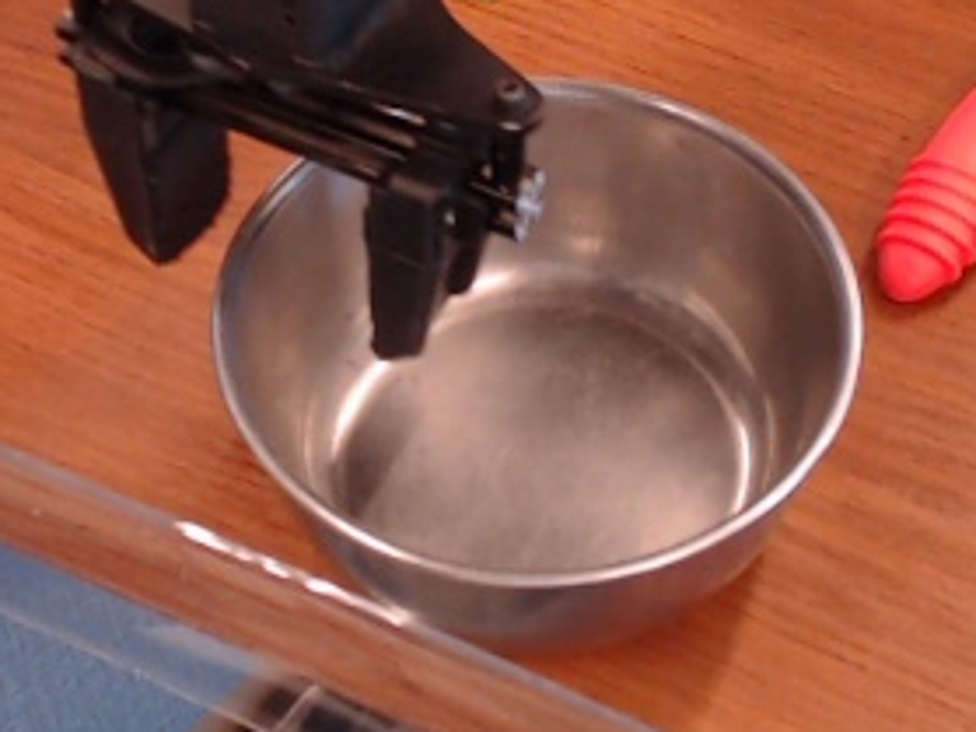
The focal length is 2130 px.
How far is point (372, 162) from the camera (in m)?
0.391
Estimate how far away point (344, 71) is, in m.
0.375
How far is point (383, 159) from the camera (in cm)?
38.9
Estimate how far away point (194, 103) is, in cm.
40.6
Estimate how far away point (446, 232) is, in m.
0.385
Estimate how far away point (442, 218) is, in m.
0.381
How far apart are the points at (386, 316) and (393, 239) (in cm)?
2.3
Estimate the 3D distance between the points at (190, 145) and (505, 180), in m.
0.078
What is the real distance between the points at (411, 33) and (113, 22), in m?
0.060
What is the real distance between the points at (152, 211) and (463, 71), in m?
0.082
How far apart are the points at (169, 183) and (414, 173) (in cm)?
6.9
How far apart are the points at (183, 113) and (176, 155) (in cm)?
0.9
